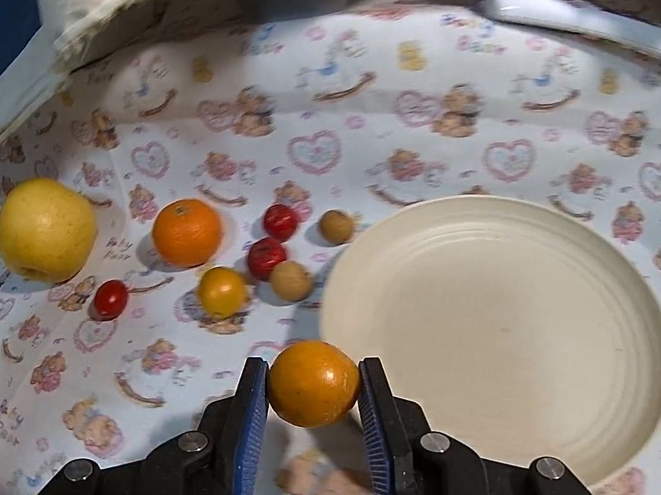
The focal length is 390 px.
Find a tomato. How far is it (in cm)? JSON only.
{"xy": [265, 251], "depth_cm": 23.5}
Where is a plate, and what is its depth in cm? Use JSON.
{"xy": [527, 339], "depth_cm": 18.1}
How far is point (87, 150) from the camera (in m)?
0.283
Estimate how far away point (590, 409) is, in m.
0.145
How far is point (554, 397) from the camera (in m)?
0.155
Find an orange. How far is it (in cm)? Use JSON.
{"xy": [311, 379], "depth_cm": 10.4}
